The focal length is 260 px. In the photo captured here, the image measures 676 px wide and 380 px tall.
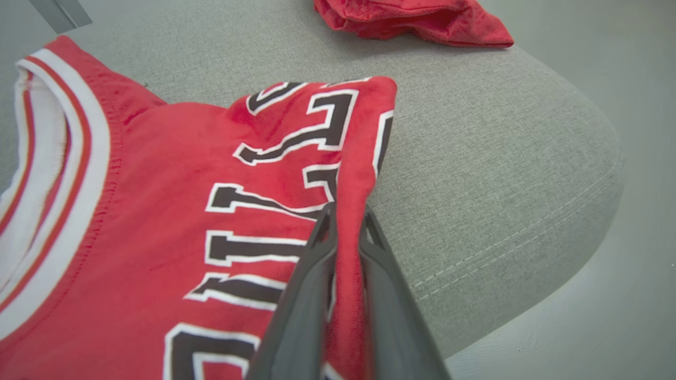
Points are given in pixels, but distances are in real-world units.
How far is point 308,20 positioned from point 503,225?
24.6 centimetres

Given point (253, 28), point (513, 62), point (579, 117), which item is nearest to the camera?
point (579, 117)

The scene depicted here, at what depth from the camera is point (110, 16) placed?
0.941 feet

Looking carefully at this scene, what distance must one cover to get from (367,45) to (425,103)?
0.277 feet

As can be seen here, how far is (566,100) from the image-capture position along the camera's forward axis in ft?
0.577

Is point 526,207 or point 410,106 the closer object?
point 526,207

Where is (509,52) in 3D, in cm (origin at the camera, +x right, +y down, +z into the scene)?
(14.3, -11.2, 21.0)

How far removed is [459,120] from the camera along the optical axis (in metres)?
0.167

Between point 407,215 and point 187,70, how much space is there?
204mm

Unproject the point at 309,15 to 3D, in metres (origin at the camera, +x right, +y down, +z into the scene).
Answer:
(-0.027, -0.173, 0.259)

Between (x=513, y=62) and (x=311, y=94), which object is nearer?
(x=311, y=94)

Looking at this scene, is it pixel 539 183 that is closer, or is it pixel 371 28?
pixel 539 183

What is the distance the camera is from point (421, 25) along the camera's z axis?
20.3 centimetres

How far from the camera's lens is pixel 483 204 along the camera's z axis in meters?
0.137

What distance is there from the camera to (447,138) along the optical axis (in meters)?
0.160

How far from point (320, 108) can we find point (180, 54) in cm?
16.8

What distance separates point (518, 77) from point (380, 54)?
10.5 centimetres

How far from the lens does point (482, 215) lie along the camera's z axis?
135 mm

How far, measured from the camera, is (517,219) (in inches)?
5.37

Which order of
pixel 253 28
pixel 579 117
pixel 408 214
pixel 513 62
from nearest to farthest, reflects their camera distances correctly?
pixel 408 214, pixel 579 117, pixel 513 62, pixel 253 28

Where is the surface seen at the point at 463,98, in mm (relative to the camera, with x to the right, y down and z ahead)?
(88, -62, 178)

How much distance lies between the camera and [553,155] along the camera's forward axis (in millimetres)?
151
